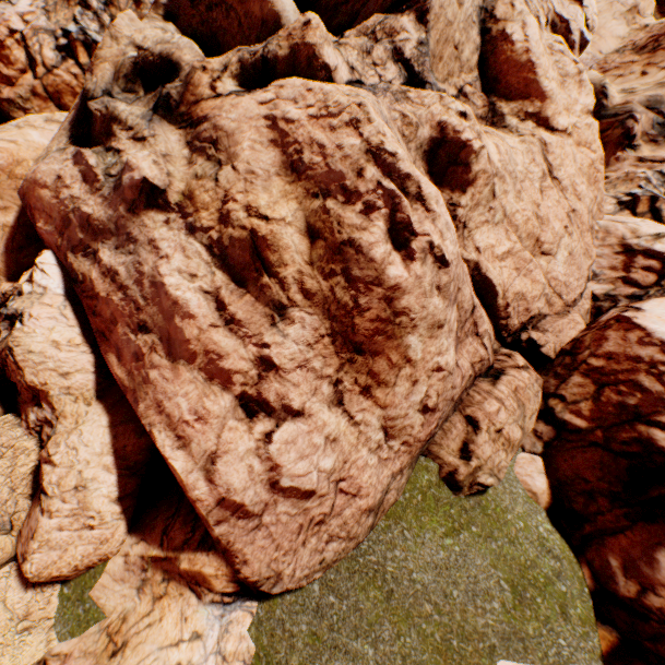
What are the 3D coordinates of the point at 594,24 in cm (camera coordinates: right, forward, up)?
(1100, 1447, 1289)

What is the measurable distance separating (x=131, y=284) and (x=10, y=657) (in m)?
5.87

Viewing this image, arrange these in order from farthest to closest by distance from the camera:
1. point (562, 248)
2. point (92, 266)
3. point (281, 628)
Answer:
point (562, 248) > point (92, 266) > point (281, 628)

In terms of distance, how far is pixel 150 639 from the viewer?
16.9ft

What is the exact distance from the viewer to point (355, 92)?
541 centimetres

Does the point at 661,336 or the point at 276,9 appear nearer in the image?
the point at 661,336

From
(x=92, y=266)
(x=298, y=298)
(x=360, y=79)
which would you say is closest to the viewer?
(x=298, y=298)

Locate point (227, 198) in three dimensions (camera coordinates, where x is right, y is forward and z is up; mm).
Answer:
(-1550, 5226, 1992)

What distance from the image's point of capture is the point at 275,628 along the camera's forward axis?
17.7ft

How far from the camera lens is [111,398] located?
6199 millimetres

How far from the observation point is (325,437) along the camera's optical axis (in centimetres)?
507

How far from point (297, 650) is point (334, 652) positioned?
56cm

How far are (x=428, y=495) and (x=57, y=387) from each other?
6563 millimetres

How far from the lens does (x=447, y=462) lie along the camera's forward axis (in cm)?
611

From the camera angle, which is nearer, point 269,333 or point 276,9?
point 269,333

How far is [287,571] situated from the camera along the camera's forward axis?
541 centimetres

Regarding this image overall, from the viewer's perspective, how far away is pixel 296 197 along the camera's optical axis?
516 centimetres

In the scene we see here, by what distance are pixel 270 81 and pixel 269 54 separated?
404mm

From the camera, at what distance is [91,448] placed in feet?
19.1

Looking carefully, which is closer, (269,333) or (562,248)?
(269,333)

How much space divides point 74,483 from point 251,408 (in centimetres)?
323

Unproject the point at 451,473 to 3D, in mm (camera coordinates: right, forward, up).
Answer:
(2052, 5957, -2423)

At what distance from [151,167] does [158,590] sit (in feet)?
21.7
